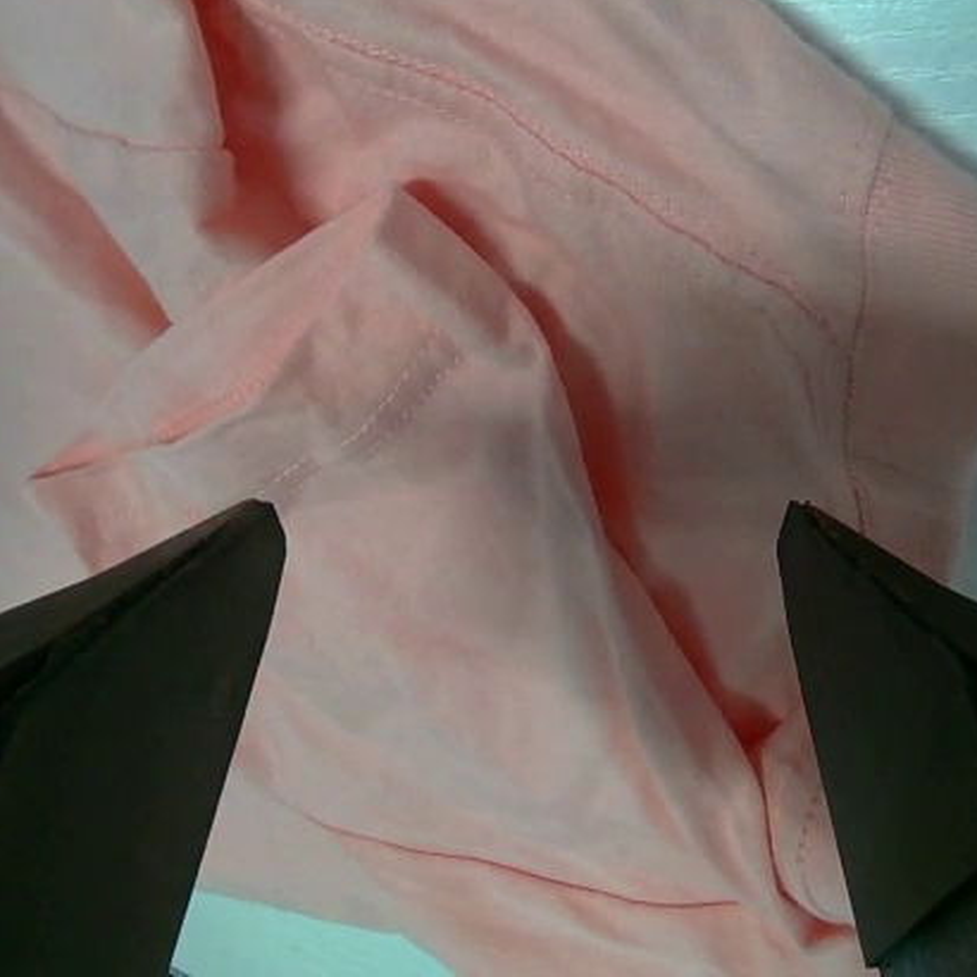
Input: Is the pink cloth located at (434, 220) sitting left or right of the fingertips?
Output: left
Input: Along the viewing direction, how far away is the pink cloth?
Output: ~6.6 inches
